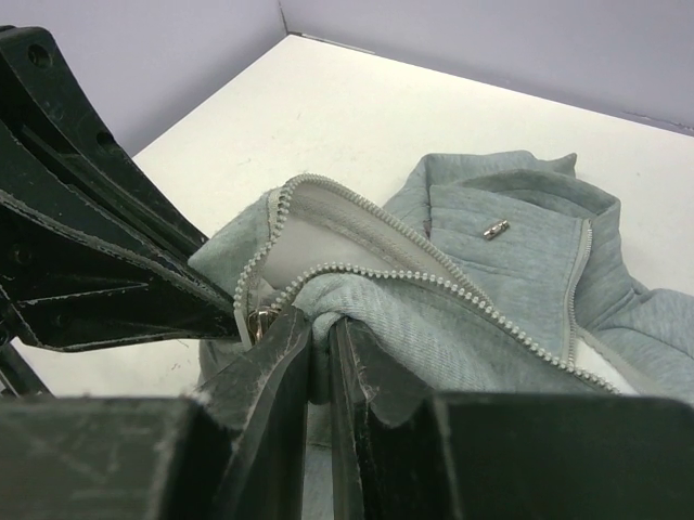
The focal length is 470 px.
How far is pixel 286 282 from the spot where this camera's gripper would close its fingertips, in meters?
0.02

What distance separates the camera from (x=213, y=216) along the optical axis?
0.64 m

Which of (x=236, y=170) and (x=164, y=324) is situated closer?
(x=164, y=324)

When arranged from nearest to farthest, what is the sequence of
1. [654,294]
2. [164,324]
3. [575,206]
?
1. [164,324]
2. [654,294]
3. [575,206]

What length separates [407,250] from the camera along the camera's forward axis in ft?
0.57

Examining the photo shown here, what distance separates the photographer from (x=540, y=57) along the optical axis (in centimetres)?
64.8

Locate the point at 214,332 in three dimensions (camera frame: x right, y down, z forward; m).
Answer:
(-0.047, 0.026, 0.165)

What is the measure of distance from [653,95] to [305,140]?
45.8cm

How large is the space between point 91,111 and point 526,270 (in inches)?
13.15

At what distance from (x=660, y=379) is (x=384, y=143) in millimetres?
456

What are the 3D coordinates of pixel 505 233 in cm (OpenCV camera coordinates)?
(13.9, -2.3, 41.8)

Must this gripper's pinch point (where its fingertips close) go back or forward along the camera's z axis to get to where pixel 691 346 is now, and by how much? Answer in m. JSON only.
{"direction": "forward", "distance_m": 0.178}

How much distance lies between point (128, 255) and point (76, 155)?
0.04m

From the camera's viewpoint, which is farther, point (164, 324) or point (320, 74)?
point (320, 74)

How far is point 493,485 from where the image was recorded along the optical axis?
0.03 meters

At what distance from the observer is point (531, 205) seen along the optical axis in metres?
0.42

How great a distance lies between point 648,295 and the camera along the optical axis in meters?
0.37

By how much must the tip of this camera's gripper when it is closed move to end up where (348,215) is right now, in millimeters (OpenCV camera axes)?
(10, -35, 27)

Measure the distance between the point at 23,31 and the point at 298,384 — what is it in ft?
0.47

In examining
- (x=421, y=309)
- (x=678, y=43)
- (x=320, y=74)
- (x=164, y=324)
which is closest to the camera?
(x=421, y=309)

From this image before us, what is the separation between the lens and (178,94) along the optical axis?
2.699ft

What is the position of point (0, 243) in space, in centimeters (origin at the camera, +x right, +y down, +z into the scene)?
(-11.3, -0.6, 14.8)

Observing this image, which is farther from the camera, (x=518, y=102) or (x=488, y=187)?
(x=518, y=102)

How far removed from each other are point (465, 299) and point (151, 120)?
0.80 metres

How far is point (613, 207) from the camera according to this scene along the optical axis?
0.40 m

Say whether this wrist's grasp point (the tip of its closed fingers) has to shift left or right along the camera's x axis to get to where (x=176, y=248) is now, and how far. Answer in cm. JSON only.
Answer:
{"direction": "left", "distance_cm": 5.1}

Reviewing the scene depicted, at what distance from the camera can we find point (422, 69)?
766 mm
